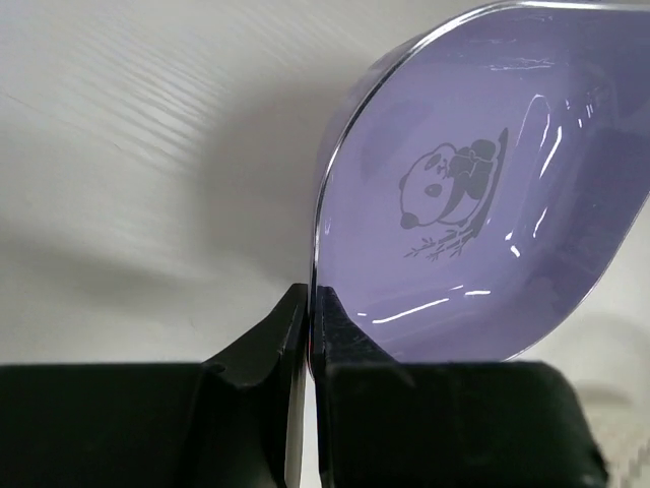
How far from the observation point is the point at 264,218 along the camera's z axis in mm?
166

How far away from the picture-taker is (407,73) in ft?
0.382

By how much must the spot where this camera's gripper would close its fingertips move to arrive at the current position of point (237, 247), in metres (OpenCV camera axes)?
(-0.031, -0.017, 0.013)

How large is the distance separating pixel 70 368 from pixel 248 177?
13.2 cm

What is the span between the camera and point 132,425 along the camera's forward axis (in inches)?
1.19

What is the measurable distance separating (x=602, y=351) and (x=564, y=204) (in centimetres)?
24.9

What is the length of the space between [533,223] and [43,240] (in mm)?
185

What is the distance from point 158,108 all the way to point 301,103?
0.055 meters

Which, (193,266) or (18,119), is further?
(193,266)

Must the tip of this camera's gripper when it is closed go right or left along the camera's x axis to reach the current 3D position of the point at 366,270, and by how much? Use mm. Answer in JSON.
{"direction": "right", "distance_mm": 20}

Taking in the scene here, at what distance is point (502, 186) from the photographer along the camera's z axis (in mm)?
154

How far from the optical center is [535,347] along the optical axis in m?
0.287

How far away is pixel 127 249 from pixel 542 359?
0.954ft

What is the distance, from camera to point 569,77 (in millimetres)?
138

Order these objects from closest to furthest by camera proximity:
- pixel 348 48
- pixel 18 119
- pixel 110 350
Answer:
pixel 18 119 < pixel 110 350 < pixel 348 48

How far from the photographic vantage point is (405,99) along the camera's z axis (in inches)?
4.74

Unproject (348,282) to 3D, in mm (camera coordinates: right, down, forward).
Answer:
(7, 11, 141)

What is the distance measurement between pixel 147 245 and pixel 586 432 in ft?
0.474

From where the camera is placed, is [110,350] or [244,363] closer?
[244,363]

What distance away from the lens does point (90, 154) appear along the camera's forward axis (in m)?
0.131

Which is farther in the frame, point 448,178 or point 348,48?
point 348,48

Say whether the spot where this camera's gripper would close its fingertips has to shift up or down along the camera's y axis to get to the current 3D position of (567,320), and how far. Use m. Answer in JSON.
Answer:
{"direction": "down", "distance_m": 0.038}

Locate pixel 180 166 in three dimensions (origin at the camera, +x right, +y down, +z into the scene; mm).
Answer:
(-54, -31, 146)

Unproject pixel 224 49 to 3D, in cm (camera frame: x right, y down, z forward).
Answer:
(-3.8, -7.4, 14.5)

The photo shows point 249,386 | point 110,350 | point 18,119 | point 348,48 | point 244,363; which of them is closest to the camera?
point 249,386

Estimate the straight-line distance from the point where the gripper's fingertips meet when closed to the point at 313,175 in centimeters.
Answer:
5.3

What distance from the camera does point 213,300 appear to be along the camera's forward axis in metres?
0.162
